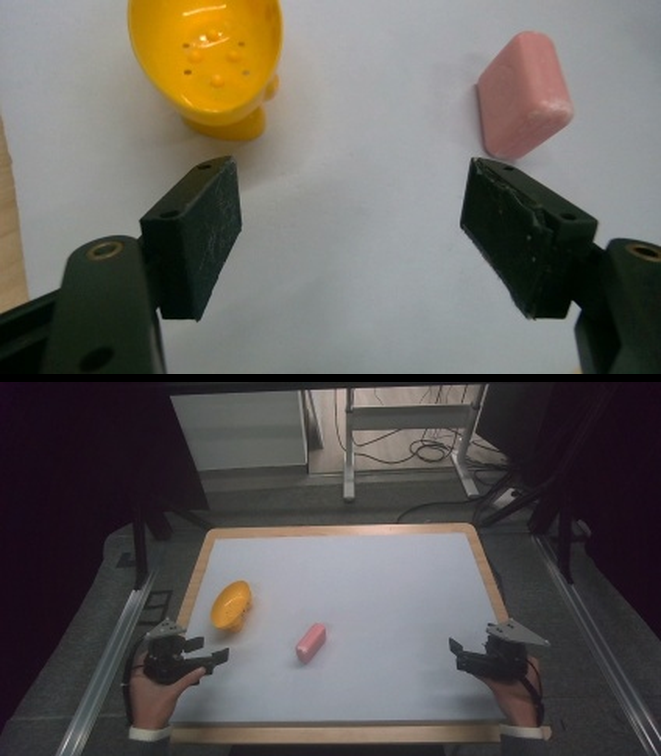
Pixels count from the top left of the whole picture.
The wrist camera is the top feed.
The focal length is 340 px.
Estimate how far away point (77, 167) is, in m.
0.174
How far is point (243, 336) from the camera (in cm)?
15.6
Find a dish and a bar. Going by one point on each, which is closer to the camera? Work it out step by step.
Dish: pixel (207, 58), depth ≈ 18.0 cm
Bar: pixel (524, 94), depth ≈ 20.8 cm
Depths: 18.0 < 20.8
Answer: dish
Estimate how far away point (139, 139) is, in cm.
18.9
